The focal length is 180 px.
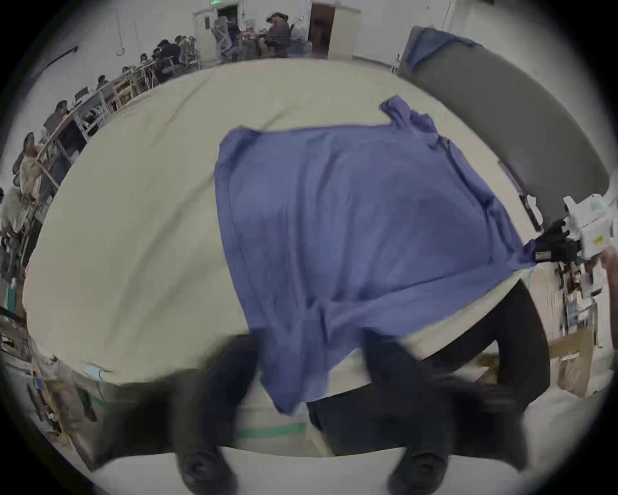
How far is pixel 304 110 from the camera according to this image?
404 millimetres

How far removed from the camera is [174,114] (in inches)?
14.37

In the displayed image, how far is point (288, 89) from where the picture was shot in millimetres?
419

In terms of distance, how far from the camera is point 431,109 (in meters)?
0.561

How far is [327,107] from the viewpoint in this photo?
16.16 inches

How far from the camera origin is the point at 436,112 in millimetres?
555

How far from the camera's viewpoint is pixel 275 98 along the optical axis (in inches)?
15.86

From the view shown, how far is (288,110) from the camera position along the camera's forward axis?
40.1 centimetres

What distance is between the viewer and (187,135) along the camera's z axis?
37.0cm

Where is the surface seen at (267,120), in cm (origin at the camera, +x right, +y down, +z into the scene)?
(-11.1, -33.7, 40.0)
